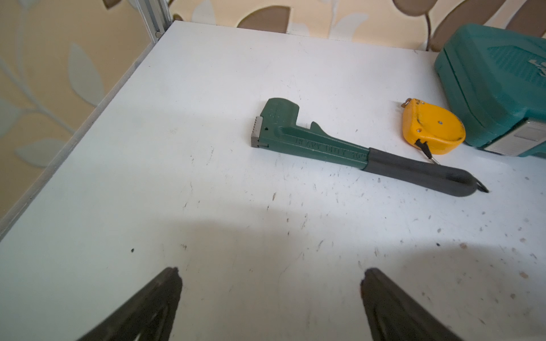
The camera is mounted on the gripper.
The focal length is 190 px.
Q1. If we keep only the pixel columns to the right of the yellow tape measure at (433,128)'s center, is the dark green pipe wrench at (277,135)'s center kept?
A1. No

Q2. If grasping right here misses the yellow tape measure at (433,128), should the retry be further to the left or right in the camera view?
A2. Right

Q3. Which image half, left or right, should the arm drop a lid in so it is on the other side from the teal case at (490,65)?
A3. Left

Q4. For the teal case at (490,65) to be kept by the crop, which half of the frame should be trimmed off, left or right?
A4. Left

